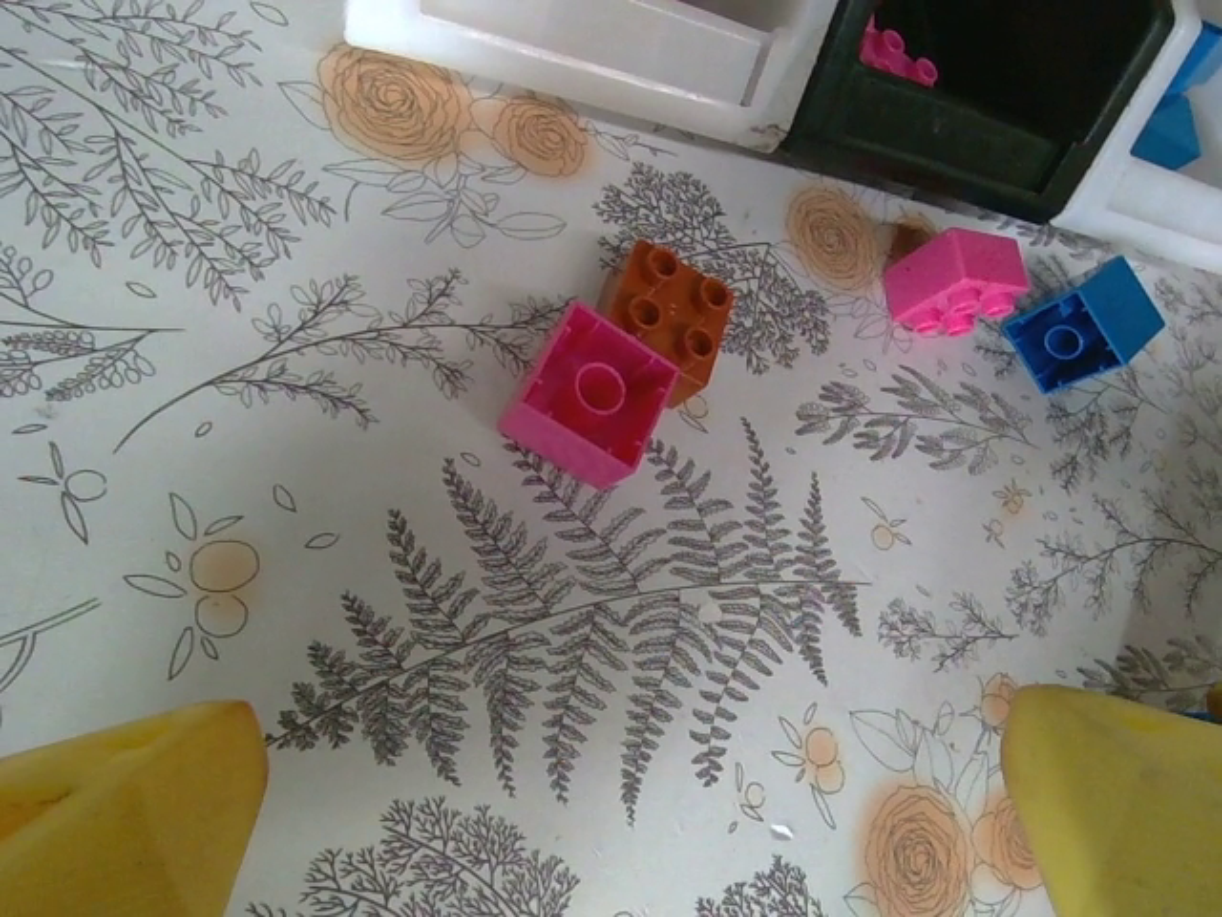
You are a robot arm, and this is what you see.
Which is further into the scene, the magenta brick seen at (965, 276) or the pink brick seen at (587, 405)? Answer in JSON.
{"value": "magenta brick"}
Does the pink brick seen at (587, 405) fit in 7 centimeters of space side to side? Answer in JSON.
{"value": true}
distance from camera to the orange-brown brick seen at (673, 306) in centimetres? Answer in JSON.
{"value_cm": 19}
